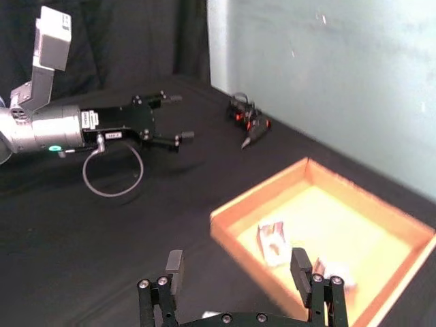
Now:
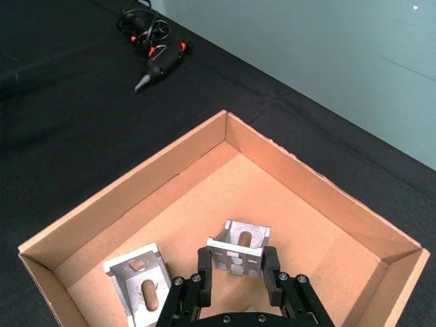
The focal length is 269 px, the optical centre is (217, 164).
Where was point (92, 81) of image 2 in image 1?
[211, 141]
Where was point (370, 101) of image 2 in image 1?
[399, 169]
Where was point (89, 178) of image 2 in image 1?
[223, 193]
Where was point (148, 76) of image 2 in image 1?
[249, 139]
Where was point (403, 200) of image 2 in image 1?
[425, 220]
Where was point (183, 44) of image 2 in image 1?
[267, 123]
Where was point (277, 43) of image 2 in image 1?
[321, 126]
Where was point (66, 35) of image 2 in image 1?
[188, 114]
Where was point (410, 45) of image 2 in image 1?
[424, 129]
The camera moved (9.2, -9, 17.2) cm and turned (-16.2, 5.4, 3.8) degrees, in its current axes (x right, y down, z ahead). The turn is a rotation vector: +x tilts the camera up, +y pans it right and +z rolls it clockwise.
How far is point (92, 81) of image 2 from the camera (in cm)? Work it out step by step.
Same point in image 1: (211, 141)
Lens distortion: small
Corrected for the turn = (211, 141) rotated by (16.2, -5.4, -3.8) degrees = (180, 61)
Disparity in x = 180 - 92 = 88 px
Pixels from centre = 180 - 217 = -37 px
Depth = (focal length × move right - pixels from centre × move ahead) / disparity = (269 × 9.2 - (-37) × 17.2) / 88 = (2474.8 - (-636.4)) / 88 = 3111.2 / 88 = 35.4 cm
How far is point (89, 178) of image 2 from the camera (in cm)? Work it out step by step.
Same point in image 1: (223, 193)
Lens distortion: small
Corrected for the turn = (223, 193) rotated by (16.2, -5.4, -3.8) degrees = (197, 117)
Disparity in x = 197 - 89 = 108 px
Pixels from centre = 197 - 217 = -20 px
Depth = (focal length × move right - pixels from centre × move ahead) / disparity = (269 × 9.2 - (-20) × 17.2) / 108 = (2474.8 - (-344)) / 108 = 2818.8 / 108 = 26.1 cm
